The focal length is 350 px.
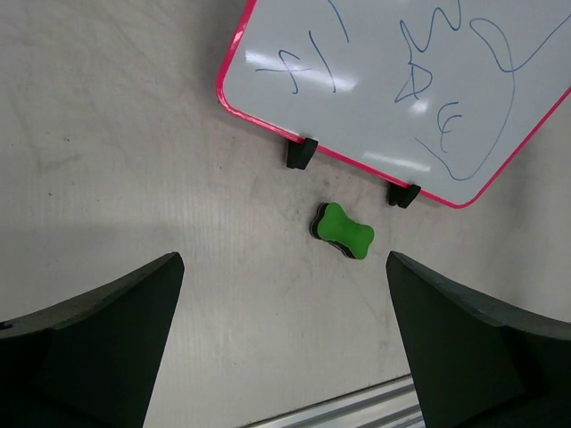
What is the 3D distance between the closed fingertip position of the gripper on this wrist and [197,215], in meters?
0.183

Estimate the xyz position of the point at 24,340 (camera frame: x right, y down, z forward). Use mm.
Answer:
(-47, 21, 61)

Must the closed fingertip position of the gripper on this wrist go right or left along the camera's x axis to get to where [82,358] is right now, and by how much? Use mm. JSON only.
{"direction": "left", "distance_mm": 45}

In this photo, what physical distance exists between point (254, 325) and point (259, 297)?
27 millimetres

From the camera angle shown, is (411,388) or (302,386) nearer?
(302,386)

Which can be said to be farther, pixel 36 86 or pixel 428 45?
pixel 428 45

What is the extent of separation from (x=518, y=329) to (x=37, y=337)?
94 mm

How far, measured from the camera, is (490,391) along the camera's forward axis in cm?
7.5

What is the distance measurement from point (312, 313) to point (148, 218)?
194 mm

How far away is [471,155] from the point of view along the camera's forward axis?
1.287ft

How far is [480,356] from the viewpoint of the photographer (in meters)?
0.078

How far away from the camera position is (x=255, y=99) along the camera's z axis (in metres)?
0.293

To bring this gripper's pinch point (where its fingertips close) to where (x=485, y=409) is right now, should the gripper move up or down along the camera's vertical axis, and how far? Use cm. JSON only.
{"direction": "down", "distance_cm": 2.5}

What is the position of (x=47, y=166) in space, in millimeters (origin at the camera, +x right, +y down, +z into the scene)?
(-179, -40, 259)

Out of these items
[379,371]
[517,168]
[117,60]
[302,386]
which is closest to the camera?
[117,60]

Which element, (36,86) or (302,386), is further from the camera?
(302,386)

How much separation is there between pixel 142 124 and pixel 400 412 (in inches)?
17.44

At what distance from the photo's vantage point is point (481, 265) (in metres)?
0.514

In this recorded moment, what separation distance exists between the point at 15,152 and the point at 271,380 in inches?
11.67

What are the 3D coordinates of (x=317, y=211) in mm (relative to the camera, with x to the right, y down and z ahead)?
(31, -8, 373)

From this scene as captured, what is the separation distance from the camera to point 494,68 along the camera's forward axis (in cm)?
33.3

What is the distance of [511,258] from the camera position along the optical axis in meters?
0.551

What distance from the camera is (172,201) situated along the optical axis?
0.992 feet

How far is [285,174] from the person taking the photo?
13.92 inches

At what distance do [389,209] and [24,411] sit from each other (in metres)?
0.400

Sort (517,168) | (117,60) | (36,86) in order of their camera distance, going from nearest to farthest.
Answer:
1. (36,86)
2. (117,60)
3. (517,168)

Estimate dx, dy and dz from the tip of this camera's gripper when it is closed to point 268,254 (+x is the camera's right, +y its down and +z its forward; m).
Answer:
(-0.017, 0.018, 0.199)
